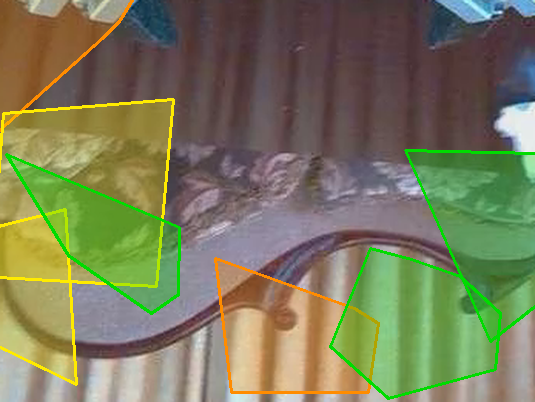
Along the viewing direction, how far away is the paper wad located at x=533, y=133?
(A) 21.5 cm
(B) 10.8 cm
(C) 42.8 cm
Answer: (C)
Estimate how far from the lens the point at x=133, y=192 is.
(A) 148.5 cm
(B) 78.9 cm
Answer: (A)
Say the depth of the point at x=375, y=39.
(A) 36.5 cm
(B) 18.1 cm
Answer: (A)
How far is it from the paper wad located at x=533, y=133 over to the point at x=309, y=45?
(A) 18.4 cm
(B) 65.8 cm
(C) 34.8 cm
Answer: (A)
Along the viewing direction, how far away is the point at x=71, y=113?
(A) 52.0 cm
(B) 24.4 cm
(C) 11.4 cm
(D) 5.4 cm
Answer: (A)
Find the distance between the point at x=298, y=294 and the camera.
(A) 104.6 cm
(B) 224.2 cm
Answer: (B)
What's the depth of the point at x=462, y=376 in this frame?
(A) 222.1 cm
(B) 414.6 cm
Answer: (A)
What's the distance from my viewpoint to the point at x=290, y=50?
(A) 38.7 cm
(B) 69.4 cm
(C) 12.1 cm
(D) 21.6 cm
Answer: (A)
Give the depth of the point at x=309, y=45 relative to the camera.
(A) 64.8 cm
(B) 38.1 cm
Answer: (B)
